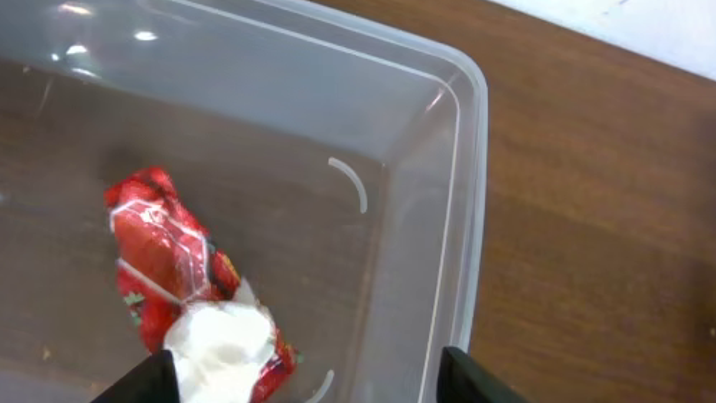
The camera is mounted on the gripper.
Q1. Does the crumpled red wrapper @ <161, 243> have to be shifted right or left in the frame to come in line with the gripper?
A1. Right

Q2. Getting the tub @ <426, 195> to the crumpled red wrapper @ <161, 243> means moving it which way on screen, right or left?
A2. Left

